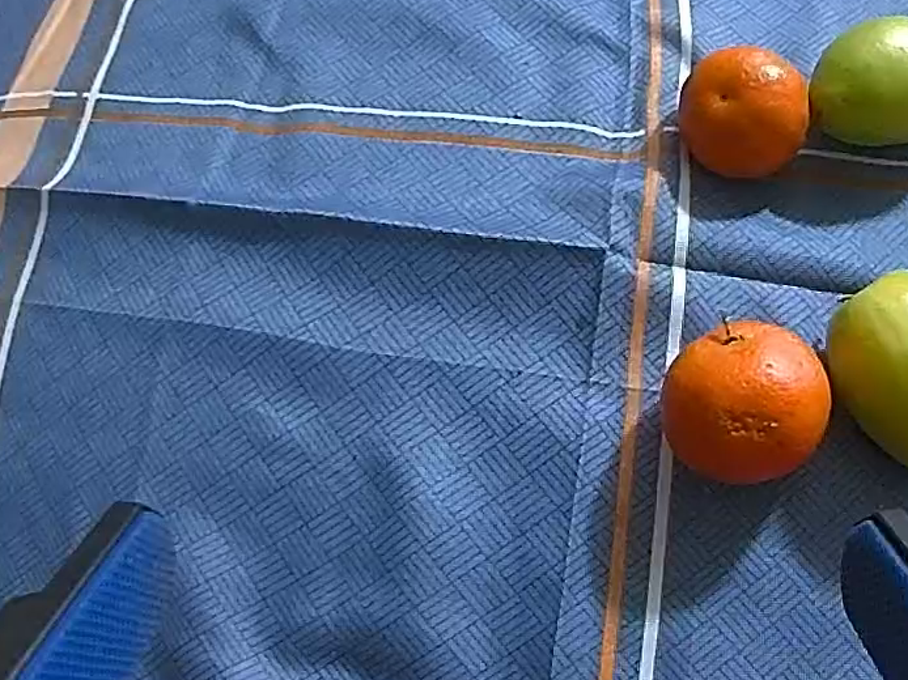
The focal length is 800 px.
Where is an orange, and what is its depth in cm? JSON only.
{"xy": [745, 399], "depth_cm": 16.4}
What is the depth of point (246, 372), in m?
0.209
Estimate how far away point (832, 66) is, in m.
0.200
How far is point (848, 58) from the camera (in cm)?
19.8
